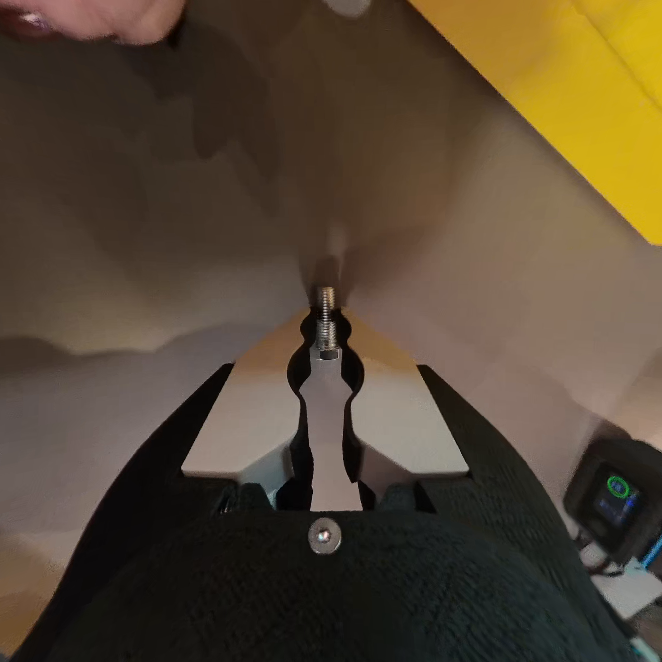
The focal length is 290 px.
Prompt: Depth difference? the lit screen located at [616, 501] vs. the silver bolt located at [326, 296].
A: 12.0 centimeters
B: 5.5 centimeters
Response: B

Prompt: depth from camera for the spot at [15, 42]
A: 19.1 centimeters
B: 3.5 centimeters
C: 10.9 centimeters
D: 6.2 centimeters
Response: C

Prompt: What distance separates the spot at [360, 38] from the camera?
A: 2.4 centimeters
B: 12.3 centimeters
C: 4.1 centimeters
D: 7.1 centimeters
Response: B

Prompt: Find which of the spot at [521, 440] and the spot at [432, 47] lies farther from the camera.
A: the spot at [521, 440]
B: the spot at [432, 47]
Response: A

